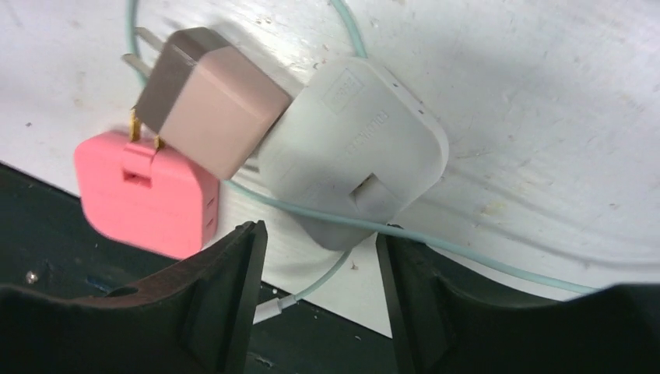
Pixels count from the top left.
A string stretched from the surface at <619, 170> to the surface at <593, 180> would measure 0.9 cm.
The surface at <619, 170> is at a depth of 13.1 cm.
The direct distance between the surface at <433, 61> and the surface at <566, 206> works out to 8.4 cm.
